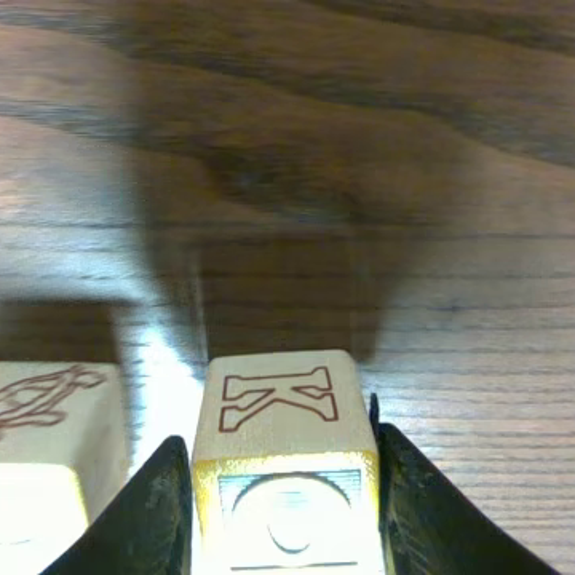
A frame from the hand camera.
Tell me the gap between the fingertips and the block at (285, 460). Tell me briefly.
Estimated at 1.6 cm.

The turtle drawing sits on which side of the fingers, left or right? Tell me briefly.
Should be left.

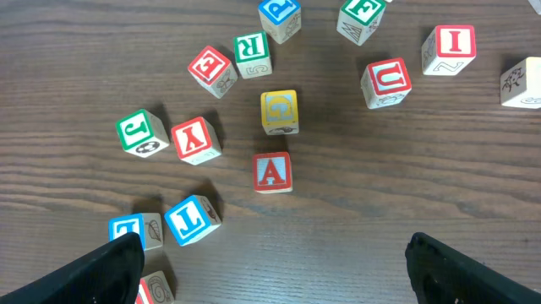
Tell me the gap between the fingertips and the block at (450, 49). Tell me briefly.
Estimated at 22.8 cm.

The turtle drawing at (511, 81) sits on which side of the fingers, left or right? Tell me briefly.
Should be right.

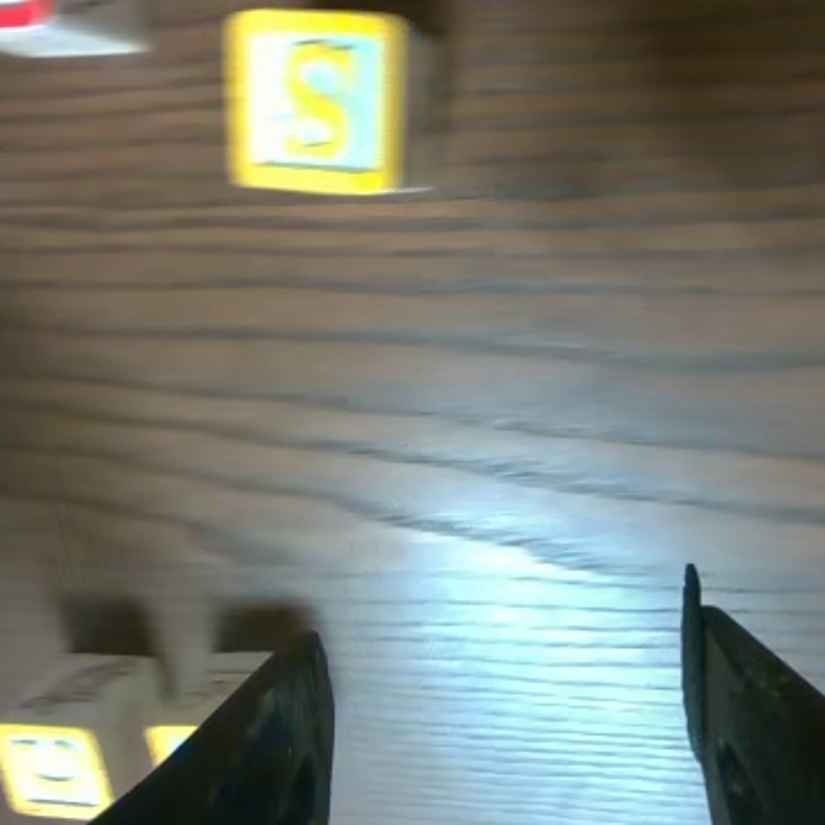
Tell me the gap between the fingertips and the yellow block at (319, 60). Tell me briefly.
Estimated at 10.5 cm.

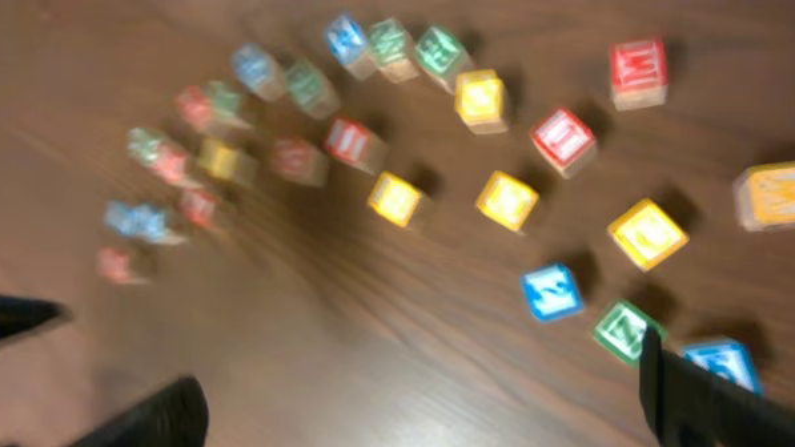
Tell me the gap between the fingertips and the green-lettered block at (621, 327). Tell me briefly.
Estimated at 21.1 cm.

